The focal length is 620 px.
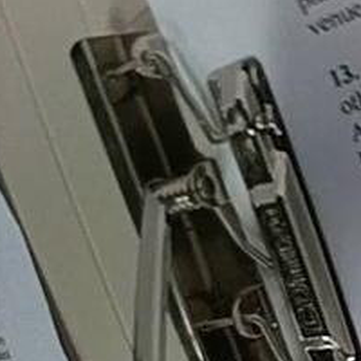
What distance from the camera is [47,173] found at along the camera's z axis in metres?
0.14

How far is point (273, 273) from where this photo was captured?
112 mm

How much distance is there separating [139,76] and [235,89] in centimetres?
2.0

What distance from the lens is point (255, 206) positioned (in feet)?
0.36

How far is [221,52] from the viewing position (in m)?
0.11

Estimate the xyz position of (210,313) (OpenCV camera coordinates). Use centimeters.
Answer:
(0.6, 2.6, 11.9)

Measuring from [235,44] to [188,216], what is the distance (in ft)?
0.11

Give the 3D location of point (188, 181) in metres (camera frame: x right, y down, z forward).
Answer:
(0.001, 0.000, 0.115)

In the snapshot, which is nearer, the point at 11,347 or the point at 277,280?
the point at 277,280

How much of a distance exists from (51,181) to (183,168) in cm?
3.6

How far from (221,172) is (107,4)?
0.130 ft

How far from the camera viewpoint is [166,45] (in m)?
0.11

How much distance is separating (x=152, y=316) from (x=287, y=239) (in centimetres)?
3.2

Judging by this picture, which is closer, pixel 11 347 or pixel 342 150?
pixel 342 150

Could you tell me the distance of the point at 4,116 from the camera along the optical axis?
0.461 ft

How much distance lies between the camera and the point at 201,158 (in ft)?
0.38

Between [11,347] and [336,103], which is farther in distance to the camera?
[11,347]

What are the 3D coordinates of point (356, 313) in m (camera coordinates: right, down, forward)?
(0.031, 0.023, 0.106)

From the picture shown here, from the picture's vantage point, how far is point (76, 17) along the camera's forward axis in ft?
0.40

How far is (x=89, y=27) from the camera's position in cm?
12.2
